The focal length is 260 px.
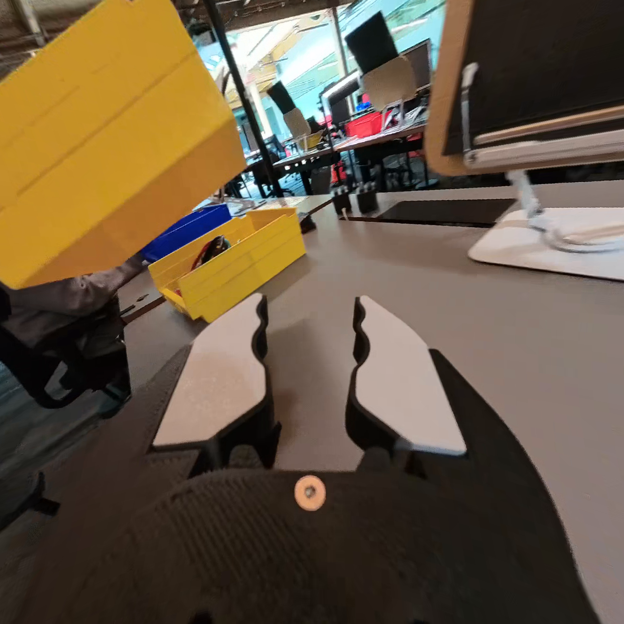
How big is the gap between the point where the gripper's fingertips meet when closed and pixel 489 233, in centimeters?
39.9

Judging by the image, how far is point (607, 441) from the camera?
0.175 meters

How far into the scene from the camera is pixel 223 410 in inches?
2.76

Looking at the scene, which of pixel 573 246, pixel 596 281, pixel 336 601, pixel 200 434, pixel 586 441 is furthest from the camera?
pixel 573 246

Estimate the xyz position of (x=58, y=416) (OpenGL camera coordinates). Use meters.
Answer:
(-1.683, -0.696, -1.740)

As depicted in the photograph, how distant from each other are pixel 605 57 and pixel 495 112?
7.6cm

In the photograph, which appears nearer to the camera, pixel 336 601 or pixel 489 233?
pixel 336 601

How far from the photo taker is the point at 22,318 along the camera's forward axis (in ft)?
2.637

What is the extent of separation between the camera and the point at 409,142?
1786 millimetres

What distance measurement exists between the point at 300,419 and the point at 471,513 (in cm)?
23.4

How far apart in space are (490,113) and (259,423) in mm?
370

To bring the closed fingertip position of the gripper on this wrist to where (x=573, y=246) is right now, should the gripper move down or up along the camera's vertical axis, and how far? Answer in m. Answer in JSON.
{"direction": "up", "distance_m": 0.072}

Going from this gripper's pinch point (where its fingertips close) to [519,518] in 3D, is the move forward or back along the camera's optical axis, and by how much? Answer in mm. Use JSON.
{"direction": "back", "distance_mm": 95}

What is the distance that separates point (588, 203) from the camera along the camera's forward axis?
38.9 cm

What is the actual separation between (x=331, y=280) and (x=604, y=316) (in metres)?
0.332

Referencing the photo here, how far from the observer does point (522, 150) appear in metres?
0.251

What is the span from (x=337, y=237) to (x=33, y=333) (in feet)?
3.298

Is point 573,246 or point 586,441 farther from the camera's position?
point 573,246

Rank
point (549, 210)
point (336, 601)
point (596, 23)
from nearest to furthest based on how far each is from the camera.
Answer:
point (336, 601) < point (596, 23) < point (549, 210)

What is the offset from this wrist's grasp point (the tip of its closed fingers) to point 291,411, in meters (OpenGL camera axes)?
(-0.021, -0.113, -0.133)

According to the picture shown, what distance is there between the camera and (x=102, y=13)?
19.4cm

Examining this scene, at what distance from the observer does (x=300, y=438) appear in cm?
25.1

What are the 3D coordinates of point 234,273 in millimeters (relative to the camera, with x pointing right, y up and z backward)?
(-145, 71, -487)

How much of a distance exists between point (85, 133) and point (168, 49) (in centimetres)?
9.6

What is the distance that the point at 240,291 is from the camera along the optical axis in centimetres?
51.0

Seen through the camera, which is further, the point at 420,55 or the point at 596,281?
the point at 420,55

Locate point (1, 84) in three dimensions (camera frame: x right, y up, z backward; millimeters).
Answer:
(-230, 169, -194)
